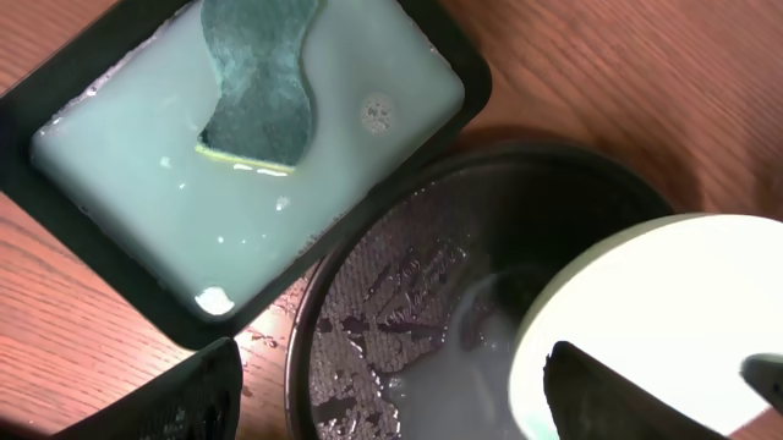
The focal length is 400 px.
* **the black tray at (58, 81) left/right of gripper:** Left
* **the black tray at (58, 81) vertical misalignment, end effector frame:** 4 cm up
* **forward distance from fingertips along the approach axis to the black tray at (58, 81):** 17 cm
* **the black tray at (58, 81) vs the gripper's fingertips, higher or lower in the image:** Higher
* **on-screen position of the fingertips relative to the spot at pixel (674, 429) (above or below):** Above
